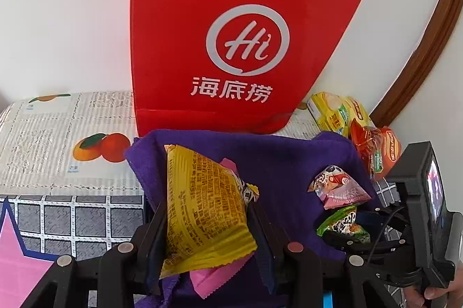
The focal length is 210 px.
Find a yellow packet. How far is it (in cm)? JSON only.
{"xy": [208, 233], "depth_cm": 8.7}
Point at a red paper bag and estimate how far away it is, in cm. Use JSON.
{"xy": [240, 13], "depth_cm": 15.3}
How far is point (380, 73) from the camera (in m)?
0.393
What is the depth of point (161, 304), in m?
0.135
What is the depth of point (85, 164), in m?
0.237
